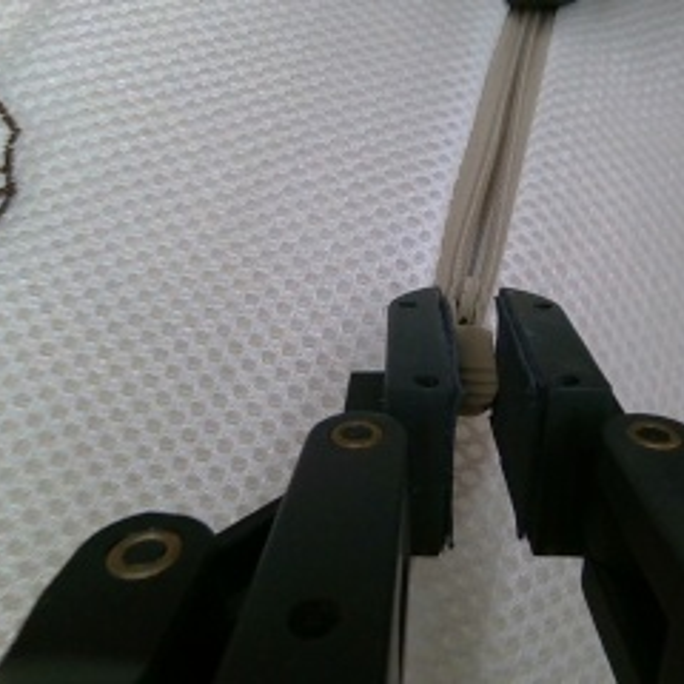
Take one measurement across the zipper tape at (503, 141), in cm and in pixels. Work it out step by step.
True size ≈ 1.5 cm
Opposite edges: (453, 198), (512, 208)
Size in the image = sqrt((512 - 453)^2 + (208 - 198)^2) = 60 px
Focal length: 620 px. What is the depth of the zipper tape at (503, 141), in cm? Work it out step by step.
Distance from the camera = focal length * true size / size in the image = 620 * 1.5 / 60 = 15.5 cm
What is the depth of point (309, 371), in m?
0.132
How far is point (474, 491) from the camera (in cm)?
13.0
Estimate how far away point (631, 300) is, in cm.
15.3
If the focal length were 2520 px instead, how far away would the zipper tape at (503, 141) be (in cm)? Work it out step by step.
Distance from the camera = focal length * true size / size in the image = 2520 * 1.5 / 60 = 63.0 cm
